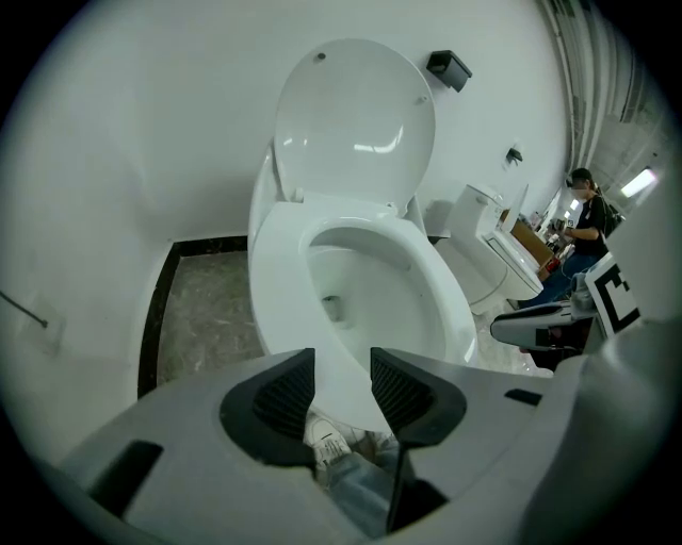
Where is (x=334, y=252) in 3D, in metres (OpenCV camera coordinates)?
(-0.018, -0.046, 0.398)

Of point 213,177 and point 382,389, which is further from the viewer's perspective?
point 213,177

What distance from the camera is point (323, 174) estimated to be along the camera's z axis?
0.32m

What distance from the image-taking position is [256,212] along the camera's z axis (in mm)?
251

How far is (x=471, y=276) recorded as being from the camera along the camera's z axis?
0.85 meters

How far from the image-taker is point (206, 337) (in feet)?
1.45

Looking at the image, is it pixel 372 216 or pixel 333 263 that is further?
pixel 333 263

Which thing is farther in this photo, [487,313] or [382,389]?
[487,313]

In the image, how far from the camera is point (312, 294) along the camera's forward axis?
0.20m

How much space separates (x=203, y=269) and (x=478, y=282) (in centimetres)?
148.2

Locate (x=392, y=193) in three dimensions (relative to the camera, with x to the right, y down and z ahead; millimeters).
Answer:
(132, -202, 381)

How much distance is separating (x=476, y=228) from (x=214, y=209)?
1.30 metres

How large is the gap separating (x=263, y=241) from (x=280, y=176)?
0.531ft

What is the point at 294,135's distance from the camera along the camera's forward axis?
0.827ft

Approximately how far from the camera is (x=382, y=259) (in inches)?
16.33

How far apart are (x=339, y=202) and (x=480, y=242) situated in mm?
870

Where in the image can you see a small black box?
(450, 69)

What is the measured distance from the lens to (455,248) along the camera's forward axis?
930 mm
